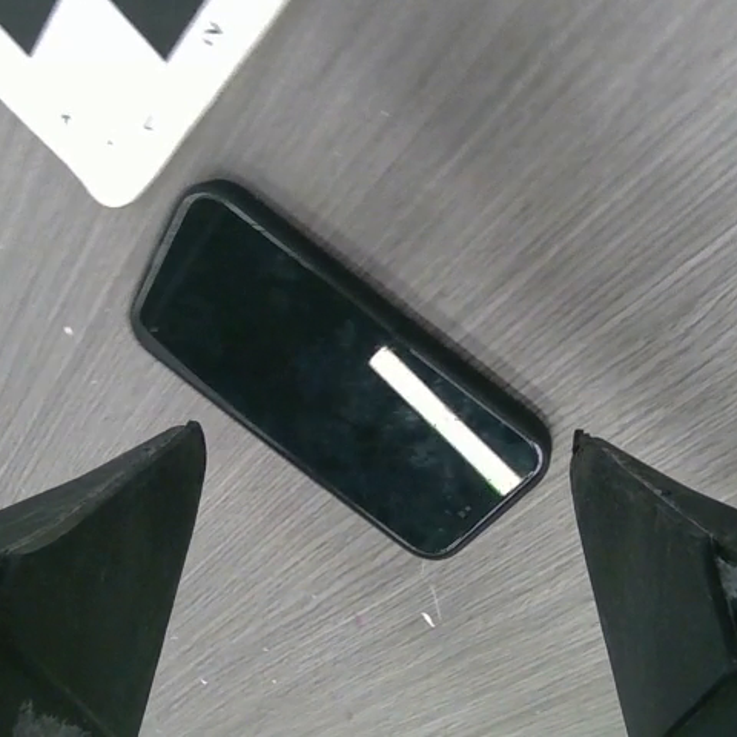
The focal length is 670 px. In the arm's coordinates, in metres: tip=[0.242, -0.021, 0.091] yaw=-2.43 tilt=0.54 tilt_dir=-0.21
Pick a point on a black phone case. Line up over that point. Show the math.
Black phone case: pixel (432, 346)
Spot straight below the gripper: (471, 321)
Gap right in the picture ≈ -0.011 m
Gap up in the picture ≈ -0.008 m
Picture right, in the arm's axes = (cos(yaw), sin(yaw)) = (cos(-2.43), sin(-2.43)) = (-0.757, -0.653)
Picture up, in the arm's axes = (-sin(yaw), cos(yaw)) = (0.653, -0.757)
Move = gap right × picture right + gap up × picture up = -0.011 × (-0.757, -0.653) + (-0.008) × (0.653, -0.757) = (0.003, 0.013) m
Goal = tip + move = (0.242, -0.021) + (0.003, 0.013) = (0.245, -0.008) m
Distance to move = √(0.003² + 0.013²) = 0.013 m
Lined up before moving (within 0.02 m)? 0.013 < 0.02, so yes
